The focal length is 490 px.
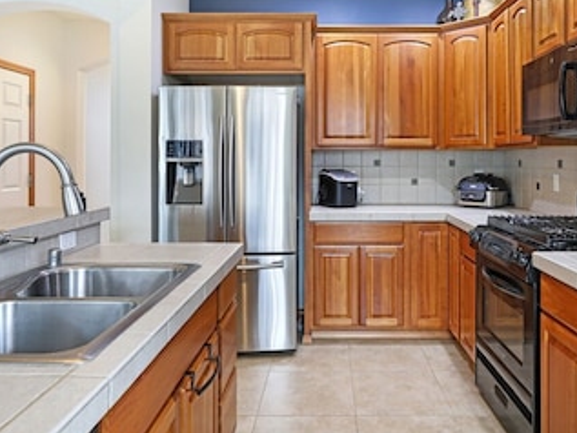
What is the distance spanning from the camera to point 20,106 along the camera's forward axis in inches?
175

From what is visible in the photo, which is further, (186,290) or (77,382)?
(186,290)

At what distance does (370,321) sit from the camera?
3425 millimetres

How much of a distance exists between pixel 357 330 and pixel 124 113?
211 centimetres

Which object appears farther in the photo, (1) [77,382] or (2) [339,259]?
(2) [339,259]

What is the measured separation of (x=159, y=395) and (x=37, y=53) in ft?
14.5

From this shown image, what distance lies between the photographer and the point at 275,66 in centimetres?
329

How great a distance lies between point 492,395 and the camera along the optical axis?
2451mm

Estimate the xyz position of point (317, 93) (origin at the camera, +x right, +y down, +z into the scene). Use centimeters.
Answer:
(22, -91, 353)

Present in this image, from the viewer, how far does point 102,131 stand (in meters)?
5.24

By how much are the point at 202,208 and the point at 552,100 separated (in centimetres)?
212

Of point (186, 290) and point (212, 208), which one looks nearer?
point (186, 290)

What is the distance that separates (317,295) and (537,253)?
180 cm

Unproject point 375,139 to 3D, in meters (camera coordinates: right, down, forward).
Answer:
(0.65, -0.58, 3.54)

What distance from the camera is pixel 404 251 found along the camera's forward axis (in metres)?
3.35

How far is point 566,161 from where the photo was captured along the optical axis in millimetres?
2786

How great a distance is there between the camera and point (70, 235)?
1967 millimetres

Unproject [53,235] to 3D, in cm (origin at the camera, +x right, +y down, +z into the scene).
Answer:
(-81, 5, 182)

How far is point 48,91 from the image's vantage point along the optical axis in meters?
4.79

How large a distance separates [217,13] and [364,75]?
45.7 inches

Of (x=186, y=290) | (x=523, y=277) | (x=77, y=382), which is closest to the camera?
(x=77, y=382)

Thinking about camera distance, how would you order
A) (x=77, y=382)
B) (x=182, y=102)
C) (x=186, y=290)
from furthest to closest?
(x=182, y=102) > (x=186, y=290) > (x=77, y=382)

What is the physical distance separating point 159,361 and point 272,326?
2.19 m
